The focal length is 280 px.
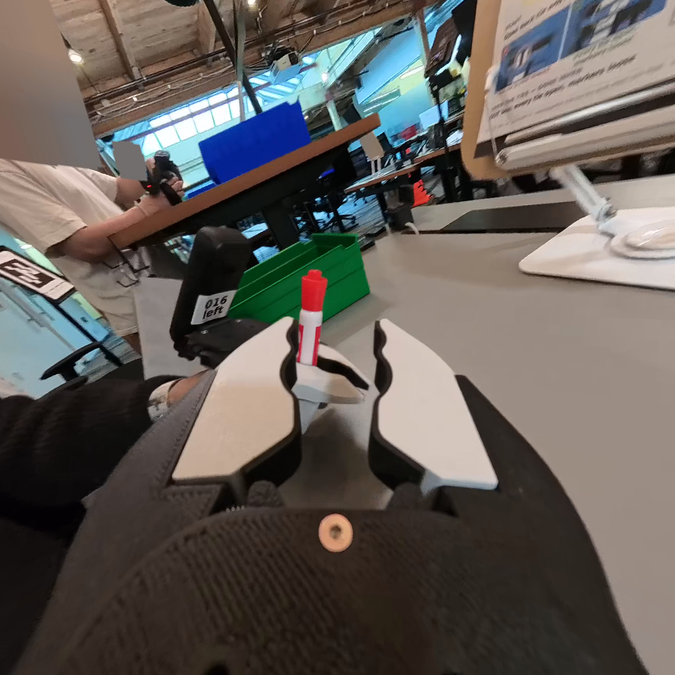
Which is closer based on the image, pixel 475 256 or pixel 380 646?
pixel 380 646

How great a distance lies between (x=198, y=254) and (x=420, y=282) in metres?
0.342

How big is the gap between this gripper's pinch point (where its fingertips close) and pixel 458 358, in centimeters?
19.0

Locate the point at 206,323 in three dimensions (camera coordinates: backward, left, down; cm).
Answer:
(-25.4, 11.7, -1.2)

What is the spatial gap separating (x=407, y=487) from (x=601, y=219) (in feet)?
1.510

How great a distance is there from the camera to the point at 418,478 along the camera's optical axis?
6.6 cm

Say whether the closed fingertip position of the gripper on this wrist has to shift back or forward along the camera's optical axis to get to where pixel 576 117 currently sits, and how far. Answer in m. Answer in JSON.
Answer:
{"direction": "forward", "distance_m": 0.088}

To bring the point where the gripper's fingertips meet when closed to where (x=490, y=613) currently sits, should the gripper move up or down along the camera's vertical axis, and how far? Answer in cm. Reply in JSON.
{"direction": "down", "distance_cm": 4.8}

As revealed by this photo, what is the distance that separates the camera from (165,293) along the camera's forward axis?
0.711 metres

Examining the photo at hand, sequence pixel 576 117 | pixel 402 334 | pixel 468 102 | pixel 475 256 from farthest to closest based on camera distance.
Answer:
1. pixel 475 256
2. pixel 468 102
3. pixel 576 117
4. pixel 402 334

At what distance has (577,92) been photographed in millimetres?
231

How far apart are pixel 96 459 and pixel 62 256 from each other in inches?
34.80

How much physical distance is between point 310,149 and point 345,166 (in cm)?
26.5

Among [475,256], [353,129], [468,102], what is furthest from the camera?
[353,129]

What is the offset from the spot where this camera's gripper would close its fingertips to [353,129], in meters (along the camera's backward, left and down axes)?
(-0.615, -0.044, -0.551)

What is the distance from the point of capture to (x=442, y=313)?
362mm

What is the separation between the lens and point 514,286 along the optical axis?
1.139ft

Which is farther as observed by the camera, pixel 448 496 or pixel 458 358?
pixel 458 358

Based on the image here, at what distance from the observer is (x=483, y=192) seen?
105.50 inches

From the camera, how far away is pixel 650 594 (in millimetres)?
125

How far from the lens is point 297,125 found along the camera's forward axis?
0.733 metres

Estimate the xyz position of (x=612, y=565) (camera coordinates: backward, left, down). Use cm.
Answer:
(-13.6, -13.2, 10.9)

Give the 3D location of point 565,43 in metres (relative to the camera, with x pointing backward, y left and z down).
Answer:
(-0.234, -0.188, -0.244)

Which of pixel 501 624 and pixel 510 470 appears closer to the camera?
pixel 501 624

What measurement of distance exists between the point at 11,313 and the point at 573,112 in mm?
5632

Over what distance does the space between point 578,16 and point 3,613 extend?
60.5cm

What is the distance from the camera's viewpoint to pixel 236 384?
8.8cm
